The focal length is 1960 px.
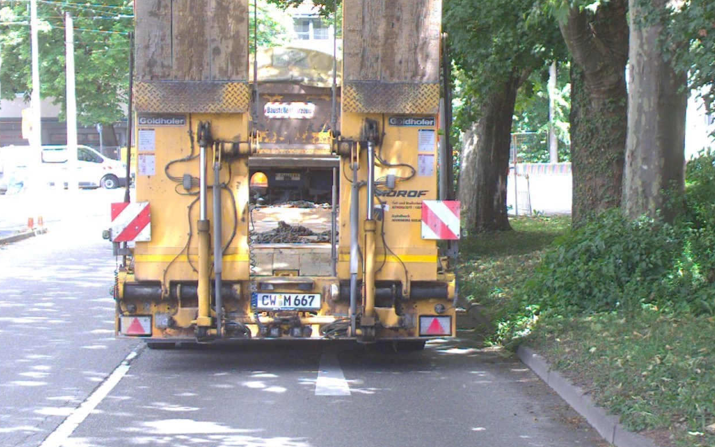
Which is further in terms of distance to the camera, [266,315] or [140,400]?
[266,315]

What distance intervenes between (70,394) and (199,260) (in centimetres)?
149

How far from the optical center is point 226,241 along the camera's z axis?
13942mm

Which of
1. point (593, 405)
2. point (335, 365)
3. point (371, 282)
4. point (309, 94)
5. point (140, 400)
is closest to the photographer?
point (593, 405)

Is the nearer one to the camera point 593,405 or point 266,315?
point 593,405

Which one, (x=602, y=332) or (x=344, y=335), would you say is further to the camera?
(x=602, y=332)

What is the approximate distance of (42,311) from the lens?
2013 centimetres

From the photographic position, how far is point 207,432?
11.3 metres

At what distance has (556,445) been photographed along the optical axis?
10.9 m

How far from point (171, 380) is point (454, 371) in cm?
209

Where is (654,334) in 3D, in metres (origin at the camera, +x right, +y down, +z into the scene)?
(2.25, 0.83, 14.86)

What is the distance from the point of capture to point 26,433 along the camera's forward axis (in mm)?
11243

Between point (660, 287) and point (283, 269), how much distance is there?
143 inches

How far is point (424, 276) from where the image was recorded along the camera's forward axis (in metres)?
14.1

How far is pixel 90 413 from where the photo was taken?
1215 cm

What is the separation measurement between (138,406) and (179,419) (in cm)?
72

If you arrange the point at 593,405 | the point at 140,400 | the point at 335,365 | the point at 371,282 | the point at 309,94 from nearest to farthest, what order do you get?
the point at 593,405 → the point at 140,400 → the point at 371,282 → the point at 335,365 → the point at 309,94

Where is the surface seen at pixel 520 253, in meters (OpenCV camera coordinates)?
(2.28, 0.41, 27.25)

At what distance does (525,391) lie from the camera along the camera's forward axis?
13468 mm

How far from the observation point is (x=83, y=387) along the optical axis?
533 inches

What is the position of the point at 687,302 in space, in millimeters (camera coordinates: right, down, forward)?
(2767, 655, 16432)

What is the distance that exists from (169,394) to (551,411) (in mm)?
2756

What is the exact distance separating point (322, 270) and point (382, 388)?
1255 mm
